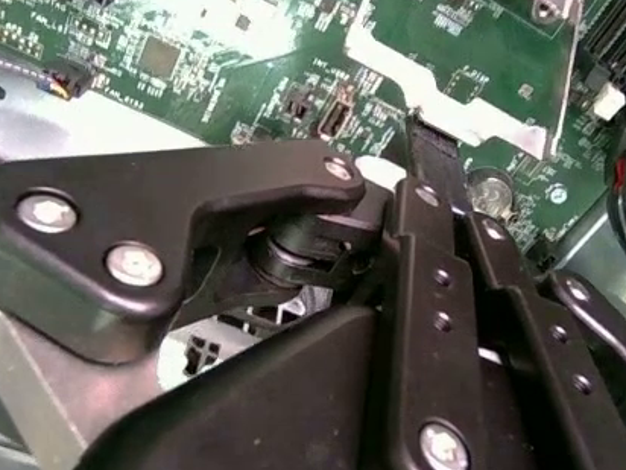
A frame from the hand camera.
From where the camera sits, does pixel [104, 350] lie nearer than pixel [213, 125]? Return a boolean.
true
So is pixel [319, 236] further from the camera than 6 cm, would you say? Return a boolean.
true
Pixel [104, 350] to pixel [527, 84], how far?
approx. 16.8 cm
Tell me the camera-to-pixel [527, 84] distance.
approx. 19.4 cm
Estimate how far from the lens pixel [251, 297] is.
approx. 11.2 cm
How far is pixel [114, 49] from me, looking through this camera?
approx. 19.7 cm
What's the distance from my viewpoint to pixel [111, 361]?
approx. 7.3 cm
